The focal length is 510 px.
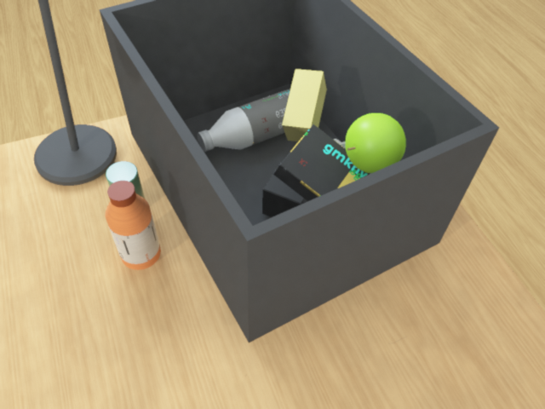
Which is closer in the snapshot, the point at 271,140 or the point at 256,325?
the point at 256,325

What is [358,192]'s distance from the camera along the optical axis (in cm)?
48.2

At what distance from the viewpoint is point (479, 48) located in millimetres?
2166

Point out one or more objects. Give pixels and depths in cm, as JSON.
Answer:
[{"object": "box", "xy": [317, 165], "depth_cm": 59.1}, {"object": "bottle", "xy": [132, 227], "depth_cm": 60.1}, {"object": "block", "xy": [304, 103], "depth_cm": 63.5}]

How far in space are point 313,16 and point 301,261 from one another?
1.330 feet

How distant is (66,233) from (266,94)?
401 millimetres

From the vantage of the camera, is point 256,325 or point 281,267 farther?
point 256,325

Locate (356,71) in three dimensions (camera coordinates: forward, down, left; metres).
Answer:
(0.711, -0.185, -0.116)

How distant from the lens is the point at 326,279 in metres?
0.596

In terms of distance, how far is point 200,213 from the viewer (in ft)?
1.885

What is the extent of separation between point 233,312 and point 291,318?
7.1 cm

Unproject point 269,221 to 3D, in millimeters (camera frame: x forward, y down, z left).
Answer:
(456, 15, 3)

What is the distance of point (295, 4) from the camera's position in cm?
78.6

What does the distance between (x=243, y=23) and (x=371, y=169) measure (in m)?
0.338

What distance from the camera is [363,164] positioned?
1.871 feet

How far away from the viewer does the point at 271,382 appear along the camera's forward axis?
1.929ft

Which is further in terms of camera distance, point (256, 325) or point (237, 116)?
point (237, 116)

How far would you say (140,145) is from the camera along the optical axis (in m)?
0.777
